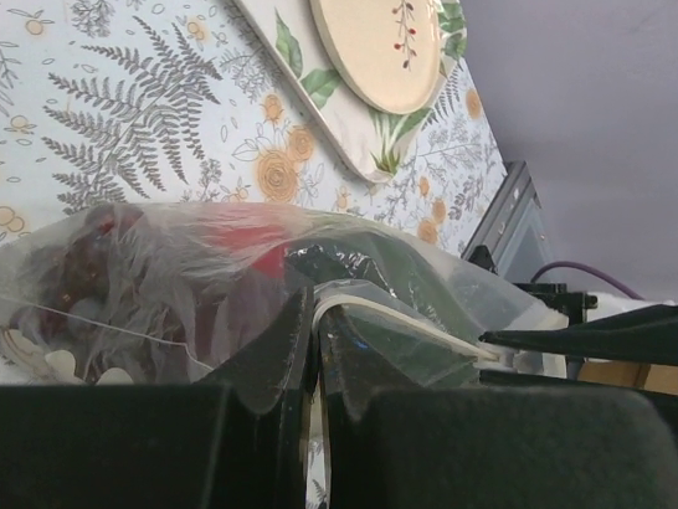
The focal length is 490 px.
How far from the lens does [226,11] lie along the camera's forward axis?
358 mm

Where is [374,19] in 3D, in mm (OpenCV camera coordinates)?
(34, -228, 466)

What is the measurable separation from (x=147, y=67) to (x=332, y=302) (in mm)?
256

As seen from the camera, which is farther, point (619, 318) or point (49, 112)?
point (49, 112)

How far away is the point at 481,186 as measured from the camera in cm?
65.2

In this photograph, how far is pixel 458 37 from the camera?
59.4 cm

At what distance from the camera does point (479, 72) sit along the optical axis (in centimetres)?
67.5

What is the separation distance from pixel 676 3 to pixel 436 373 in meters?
0.566

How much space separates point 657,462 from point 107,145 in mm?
315

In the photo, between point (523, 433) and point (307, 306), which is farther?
point (307, 306)

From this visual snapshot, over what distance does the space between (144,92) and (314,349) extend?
10.54 inches

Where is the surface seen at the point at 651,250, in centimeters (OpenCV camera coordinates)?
(47.0, -0.7, 74.6)

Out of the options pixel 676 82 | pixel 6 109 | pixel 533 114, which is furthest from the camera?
pixel 533 114

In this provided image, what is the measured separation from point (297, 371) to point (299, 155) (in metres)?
0.340

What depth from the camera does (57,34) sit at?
0.885 ft

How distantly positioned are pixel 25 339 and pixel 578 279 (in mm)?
829

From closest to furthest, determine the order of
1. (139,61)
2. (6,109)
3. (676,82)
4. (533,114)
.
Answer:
(6,109) < (139,61) < (676,82) < (533,114)

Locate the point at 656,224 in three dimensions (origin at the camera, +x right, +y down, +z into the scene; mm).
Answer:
(458, -44, 715)

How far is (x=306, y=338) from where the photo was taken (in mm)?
104

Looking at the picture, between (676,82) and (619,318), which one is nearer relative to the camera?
(619,318)

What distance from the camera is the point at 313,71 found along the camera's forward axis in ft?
1.364

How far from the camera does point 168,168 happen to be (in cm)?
31.9

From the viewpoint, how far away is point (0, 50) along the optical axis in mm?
248
